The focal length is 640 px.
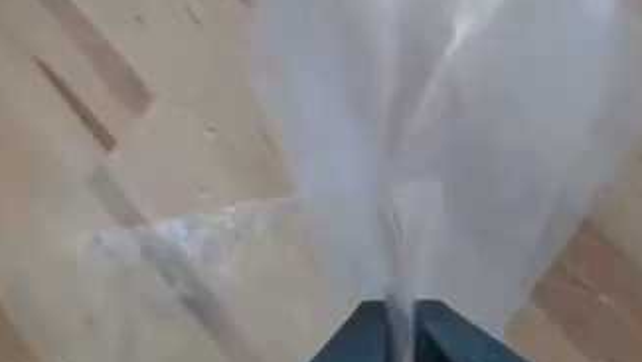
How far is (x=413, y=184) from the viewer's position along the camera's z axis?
7.67 inches

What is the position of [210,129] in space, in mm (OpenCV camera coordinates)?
(-37, -17, 221)

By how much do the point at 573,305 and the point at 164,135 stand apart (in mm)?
145

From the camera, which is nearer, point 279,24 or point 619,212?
point 619,212

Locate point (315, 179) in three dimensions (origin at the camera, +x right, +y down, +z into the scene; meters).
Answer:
(-0.002, 0.000, 0.208)

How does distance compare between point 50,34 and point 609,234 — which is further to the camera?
point 50,34

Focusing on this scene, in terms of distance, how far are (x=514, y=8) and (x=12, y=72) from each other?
18.3 cm

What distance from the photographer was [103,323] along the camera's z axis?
23.2 centimetres

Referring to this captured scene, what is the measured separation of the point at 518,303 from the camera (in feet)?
0.612

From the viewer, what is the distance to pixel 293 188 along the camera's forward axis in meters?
0.211

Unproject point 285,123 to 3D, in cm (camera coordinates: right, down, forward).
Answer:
(-1.1, -1.8, 21.2)

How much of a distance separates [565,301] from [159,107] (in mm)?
148

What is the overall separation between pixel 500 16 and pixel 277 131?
7.8 centimetres

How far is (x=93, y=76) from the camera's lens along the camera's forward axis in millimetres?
237

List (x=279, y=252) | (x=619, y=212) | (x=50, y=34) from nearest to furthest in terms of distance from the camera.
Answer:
(x=619, y=212), (x=279, y=252), (x=50, y=34)

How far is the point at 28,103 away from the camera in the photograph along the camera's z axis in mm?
246

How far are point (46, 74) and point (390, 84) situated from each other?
131mm

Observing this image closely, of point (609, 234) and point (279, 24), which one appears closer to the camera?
point (609, 234)

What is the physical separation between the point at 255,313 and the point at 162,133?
0.231ft

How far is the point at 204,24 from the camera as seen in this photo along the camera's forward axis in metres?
0.224

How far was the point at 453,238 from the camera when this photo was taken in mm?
192

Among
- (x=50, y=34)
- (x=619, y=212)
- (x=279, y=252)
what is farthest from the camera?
(x=50, y=34)

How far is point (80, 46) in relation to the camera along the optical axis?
239mm
